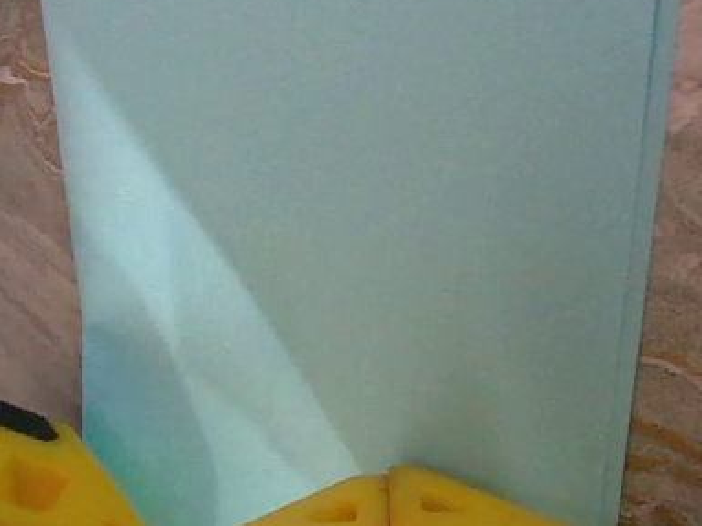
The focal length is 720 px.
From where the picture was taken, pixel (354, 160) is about 3.5 inches away.
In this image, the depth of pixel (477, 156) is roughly 3.1 inches.
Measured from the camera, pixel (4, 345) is 6.3 inches away.
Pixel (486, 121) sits 3.0 inches from the camera.
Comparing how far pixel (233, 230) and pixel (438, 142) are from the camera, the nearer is pixel (438, 142).
